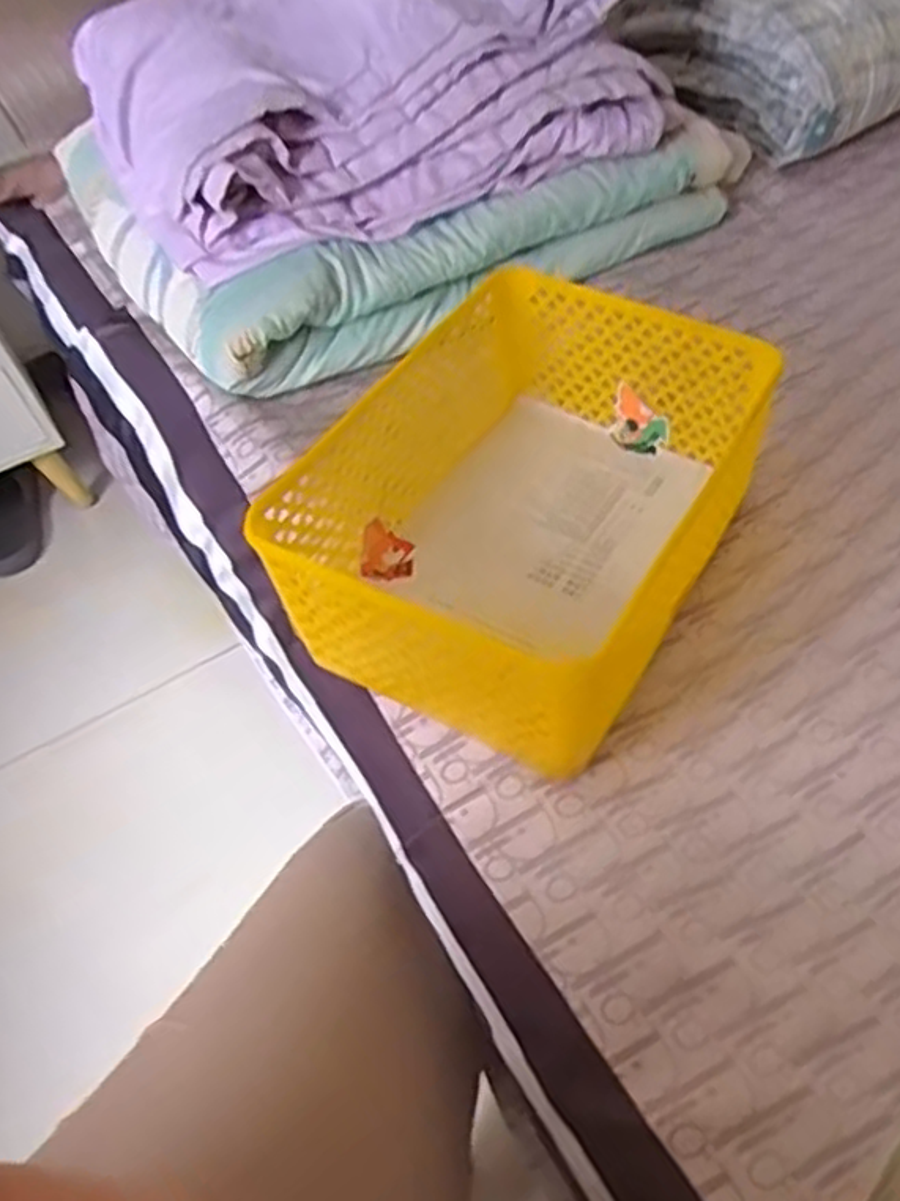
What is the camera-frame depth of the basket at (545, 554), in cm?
57.6
